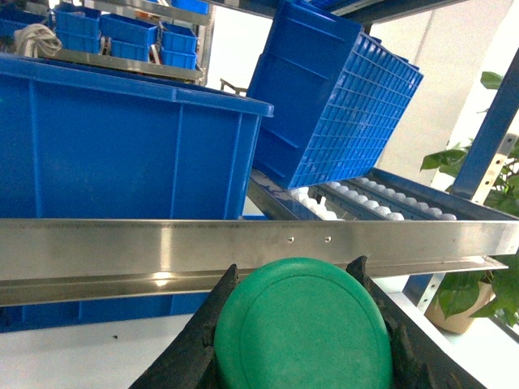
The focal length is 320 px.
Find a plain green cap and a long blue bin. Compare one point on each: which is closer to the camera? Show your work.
Plain green cap: pixel (300, 326), depth ≈ 6.7 cm
Long blue bin: pixel (101, 143), depth ≈ 32.9 cm
Comparison: 6.7 < 32.9
Closer: plain green cap
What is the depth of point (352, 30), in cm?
57.7
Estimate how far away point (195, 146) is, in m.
0.367
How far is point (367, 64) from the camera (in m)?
0.655
